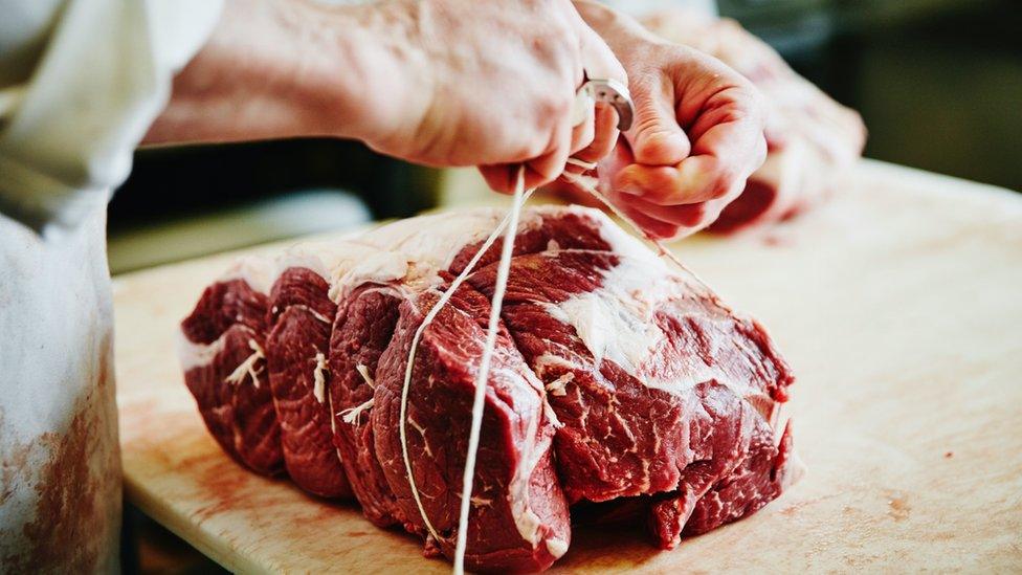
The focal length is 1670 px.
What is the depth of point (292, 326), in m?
0.862
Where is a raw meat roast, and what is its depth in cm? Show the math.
Pixel: (550, 383)
Endpoints: (185, 346), (776, 417)
Apparent span = √((776 - 185)² + (417 - 346)²) = 595 px
Real span ≈ 29.0 cm
Depth = focal length × real span / apparent span = 1670 × 29.0 / 595 = 81.4 cm
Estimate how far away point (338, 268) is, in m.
0.864
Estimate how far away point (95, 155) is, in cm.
62.1
